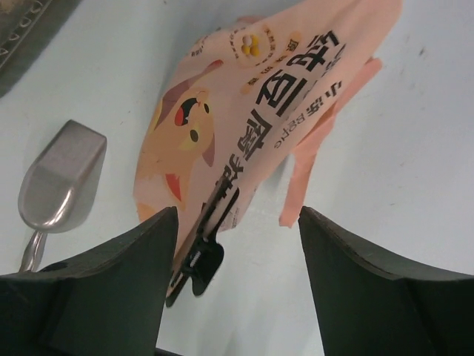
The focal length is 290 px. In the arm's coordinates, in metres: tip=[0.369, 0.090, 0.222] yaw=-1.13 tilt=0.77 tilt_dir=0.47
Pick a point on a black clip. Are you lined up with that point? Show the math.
Black clip: at (203, 259)
Where the gripper would land, going straight down: (240, 200)
Gap right in the image ≈ -0.022 m
Gap up in the image ≈ -0.036 m
Image right, in the arm's axes = (cos(yaw), sin(yaw)) = (cos(-1.13), sin(-1.13)) = (0.427, -0.904)
Image up, in the arm's axes = (-sin(yaw), cos(yaw)) = (0.904, 0.427)
Move = gap right · image right + gap up · image up = -0.022 · (0.427, -0.904) + (-0.036) · (0.904, 0.427) = (-0.042, 0.005) m
Target = tip + move = (0.369, 0.090) + (-0.042, 0.005) = (0.327, 0.095) m
Distance to move = √((-0.042)² + 0.005²) = 0.042 m
Lined up (within 0.02 m)? 0.042 ≥ 0.02, so no
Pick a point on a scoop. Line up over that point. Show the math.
Scoop: at (56, 196)
Where the gripper would land, going straight down: (240, 200)
Gap right in the image ≈ -0.216 m
Gap up in the image ≈ -0.022 m
Image right, in the arm's axes = (cos(yaw), sin(yaw)) = (cos(-1.13), sin(-1.13)) = (0.427, -0.904)
Image up, in the arm's axes = (-sin(yaw), cos(yaw)) = (0.904, 0.427)
Move = gap right · image right + gap up · image up = -0.216 · (0.427, -0.904) + (-0.022) · (0.904, 0.427) = (-0.112, 0.186) m
Target = tip + move = (0.369, 0.090) + (-0.112, 0.186) = (0.257, 0.276) m
Distance to move = √((-0.112)² + 0.186²) = 0.217 m
Lined up to begin with (within 0.02 m)? 0.217 ≥ 0.02, so no
